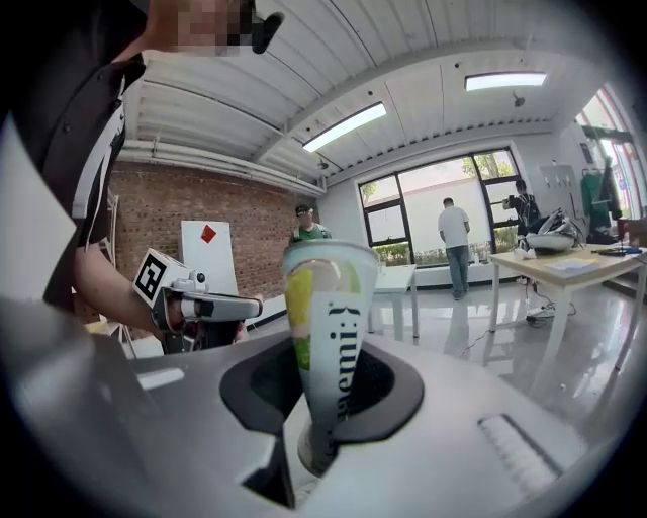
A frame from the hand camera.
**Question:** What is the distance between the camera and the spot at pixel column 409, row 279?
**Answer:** 86.1 cm

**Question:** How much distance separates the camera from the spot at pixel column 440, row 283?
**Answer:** 251.9 cm

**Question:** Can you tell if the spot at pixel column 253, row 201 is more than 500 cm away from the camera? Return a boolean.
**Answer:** false

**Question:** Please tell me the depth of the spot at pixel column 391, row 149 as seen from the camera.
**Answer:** 257.4 cm

